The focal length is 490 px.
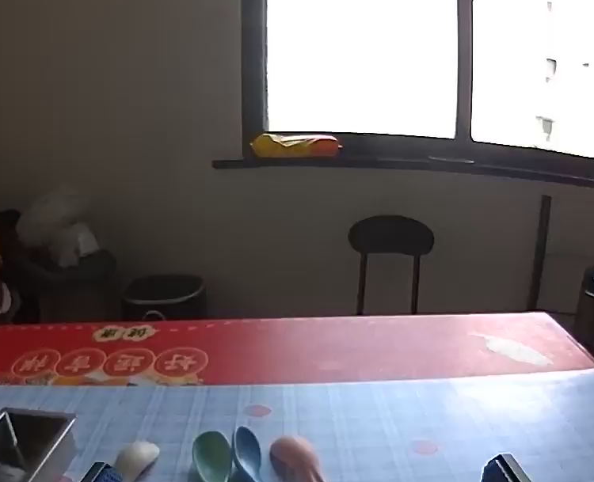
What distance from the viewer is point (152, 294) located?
1286 millimetres

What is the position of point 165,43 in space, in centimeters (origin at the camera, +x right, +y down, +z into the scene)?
(-37.8, -59.8, 133.0)

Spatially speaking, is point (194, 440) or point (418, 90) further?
point (418, 90)

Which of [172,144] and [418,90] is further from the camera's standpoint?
[418,90]

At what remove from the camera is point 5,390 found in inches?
20.86

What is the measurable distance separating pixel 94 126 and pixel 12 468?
3.841ft

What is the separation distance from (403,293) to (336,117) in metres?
0.59

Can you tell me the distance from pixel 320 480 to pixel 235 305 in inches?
44.09

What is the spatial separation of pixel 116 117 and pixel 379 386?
116.1cm

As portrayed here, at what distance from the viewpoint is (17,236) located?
1.18 m

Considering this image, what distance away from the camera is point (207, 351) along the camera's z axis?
0.64 meters

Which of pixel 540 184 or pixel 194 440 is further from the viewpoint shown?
pixel 540 184

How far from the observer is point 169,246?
56.52 inches

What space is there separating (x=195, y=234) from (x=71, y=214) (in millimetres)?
376

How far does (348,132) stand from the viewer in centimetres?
152.9

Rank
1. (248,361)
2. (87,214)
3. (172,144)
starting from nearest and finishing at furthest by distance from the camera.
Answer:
(248,361) < (87,214) < (172,144)

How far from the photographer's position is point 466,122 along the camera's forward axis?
1539 millimetres

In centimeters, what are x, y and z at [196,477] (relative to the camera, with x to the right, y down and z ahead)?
(-9.1, 20.7, 39.2)

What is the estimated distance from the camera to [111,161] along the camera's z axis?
54.25 inches

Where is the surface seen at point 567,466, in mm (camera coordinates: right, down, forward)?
(266, 206, 385)

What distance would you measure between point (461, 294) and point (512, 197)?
0.36 meters

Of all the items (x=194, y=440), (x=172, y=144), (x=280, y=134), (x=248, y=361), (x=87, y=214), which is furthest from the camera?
(x=280, y=134)

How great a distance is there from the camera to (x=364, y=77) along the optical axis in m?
1.51
